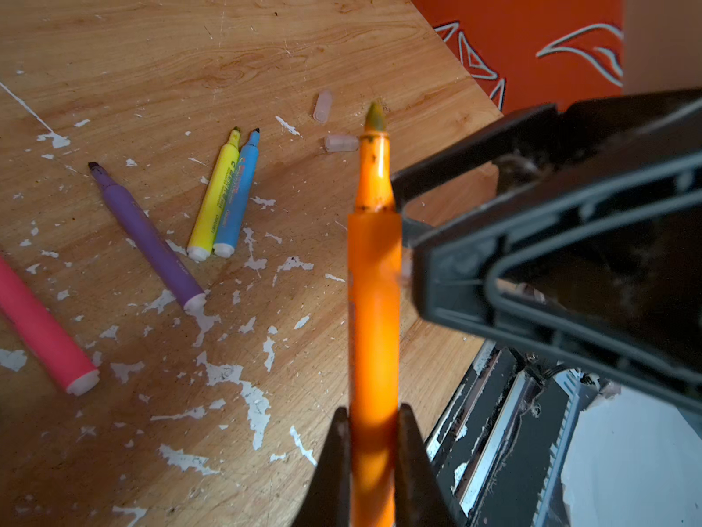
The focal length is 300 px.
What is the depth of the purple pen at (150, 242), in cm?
20.4
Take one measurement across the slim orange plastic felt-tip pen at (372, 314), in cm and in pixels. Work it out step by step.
Actual size ≈ 1.4 cm
Endpoints: (349, 314), (399, 314)
Apparent size = 399 − 349 = 50 px
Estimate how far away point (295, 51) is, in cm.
35.0
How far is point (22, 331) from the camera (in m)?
0.16
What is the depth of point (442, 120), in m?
0.43
